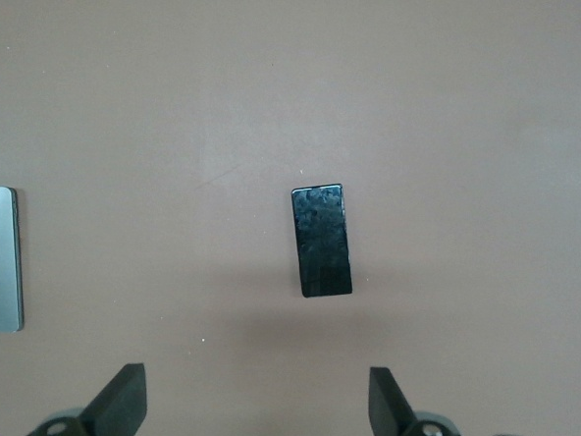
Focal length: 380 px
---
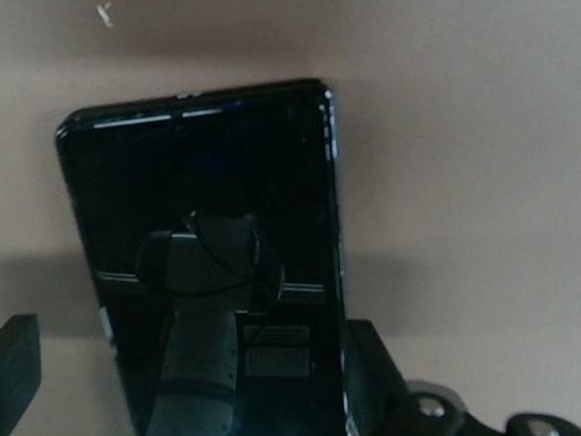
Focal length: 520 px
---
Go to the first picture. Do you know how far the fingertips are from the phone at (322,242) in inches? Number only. 15
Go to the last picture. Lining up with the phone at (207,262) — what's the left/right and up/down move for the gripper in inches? right: 0 and up: 1
